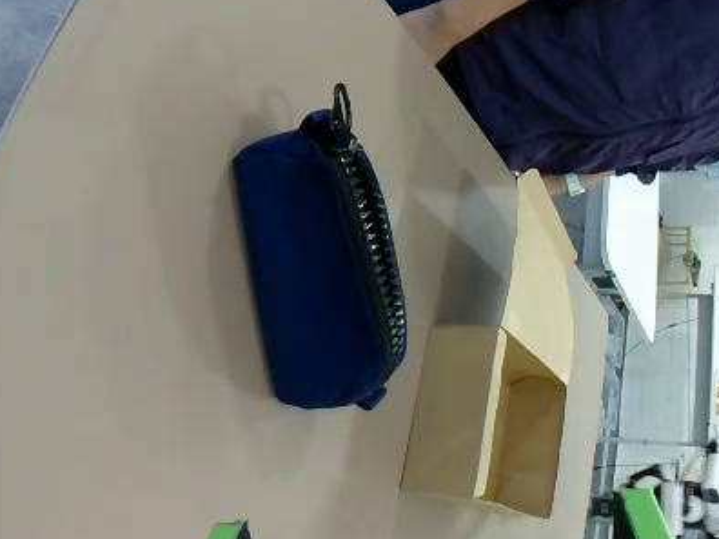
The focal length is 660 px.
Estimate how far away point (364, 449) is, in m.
0.613
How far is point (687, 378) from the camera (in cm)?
407.6
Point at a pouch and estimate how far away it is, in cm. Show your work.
Pixel: (318, 271)
Edges: (296, 129), (349, 405)
Size in pixels = sqrt((349 - 296)**2 + (405 - 129)**2) = 281 px
Real size ~ 20.5 cm
Distance from the camera = focal length * real size / size in pixels = 660 * 20.5 / 281 = 48.1 cm
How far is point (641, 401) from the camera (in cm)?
422.2
